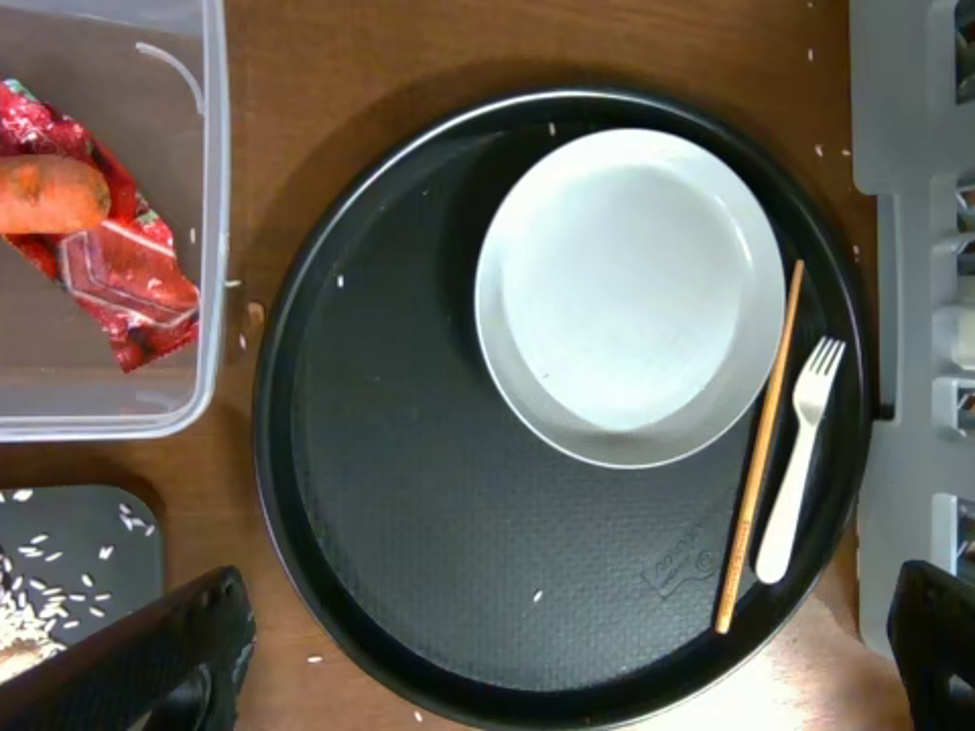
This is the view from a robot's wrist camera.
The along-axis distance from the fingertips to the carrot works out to 7.8 inches.
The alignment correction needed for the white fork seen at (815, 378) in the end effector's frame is 6.0 inches right and 4.7 inches down.
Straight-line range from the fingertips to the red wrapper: 11.7 inches.
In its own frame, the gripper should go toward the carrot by 8.6 inches left and 0.7 inches up.
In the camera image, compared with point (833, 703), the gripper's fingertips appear higher.
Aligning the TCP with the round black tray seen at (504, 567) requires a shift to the left.
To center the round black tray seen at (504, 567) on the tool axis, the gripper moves 1.6 inches left and 7.6 inches down.
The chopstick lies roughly 13.6 inches from the fingertips.
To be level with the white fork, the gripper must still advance 12.0 inches.
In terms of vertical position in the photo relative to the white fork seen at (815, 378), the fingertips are further down.
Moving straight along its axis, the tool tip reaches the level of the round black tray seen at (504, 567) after 8.4 inches.
